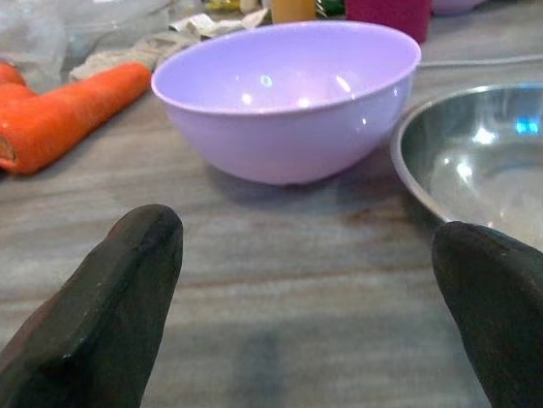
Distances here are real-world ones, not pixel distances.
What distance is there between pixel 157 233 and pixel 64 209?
0.173 metres

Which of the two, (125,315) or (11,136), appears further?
(11,136)

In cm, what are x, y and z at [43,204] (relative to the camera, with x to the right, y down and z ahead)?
(-13.6, 0.0, 23.6)

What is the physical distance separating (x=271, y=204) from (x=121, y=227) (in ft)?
0.410

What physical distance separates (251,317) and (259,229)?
50 millimetres

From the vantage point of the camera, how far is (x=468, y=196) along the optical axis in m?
0.179

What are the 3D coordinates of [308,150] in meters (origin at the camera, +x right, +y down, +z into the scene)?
(0.016, -0.023, 0.167)

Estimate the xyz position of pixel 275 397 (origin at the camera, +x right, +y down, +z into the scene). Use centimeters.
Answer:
(0.1, 6.3, 12.6)

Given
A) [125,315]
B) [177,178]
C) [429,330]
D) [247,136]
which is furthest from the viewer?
[177,178]

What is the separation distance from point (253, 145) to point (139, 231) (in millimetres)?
96

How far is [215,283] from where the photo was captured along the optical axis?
0.548ft

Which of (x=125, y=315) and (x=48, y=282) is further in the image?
(x=48, y=282)

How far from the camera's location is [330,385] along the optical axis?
12.6 cm

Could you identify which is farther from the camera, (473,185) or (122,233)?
(473,185)

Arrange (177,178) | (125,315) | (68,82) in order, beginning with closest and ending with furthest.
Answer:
(125,315) < (177,178) < (68,82)

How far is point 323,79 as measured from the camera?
25.3 centimetres

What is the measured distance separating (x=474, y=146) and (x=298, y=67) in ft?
0.398

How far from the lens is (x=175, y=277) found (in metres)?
0.097

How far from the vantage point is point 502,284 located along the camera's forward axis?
71mm

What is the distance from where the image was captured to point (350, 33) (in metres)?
0.238

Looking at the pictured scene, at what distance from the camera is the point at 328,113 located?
15.4 centimetres

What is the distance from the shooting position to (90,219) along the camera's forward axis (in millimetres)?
218

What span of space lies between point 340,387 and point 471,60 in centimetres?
30.7
